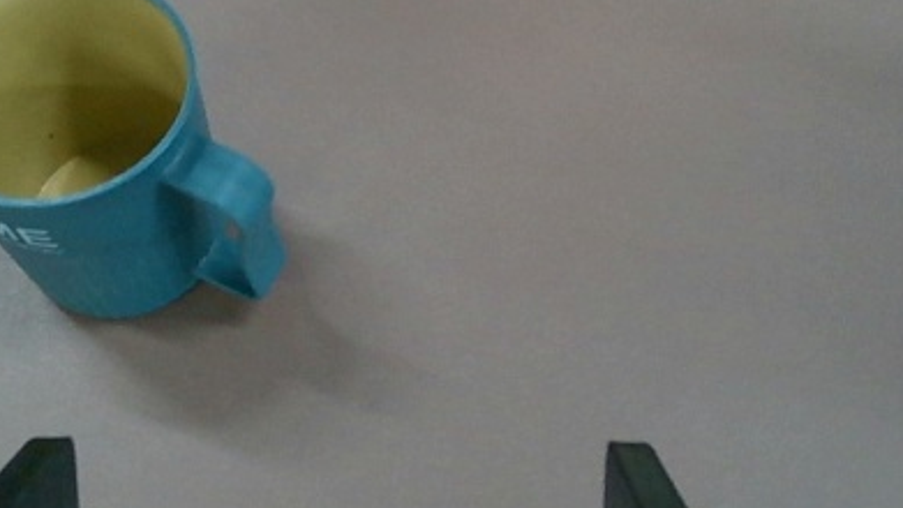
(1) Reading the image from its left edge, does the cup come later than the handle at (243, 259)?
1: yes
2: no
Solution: 2: no
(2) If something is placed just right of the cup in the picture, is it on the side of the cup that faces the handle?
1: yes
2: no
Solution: 1: yes
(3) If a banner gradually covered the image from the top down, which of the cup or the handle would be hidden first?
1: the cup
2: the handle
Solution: 1: the cup
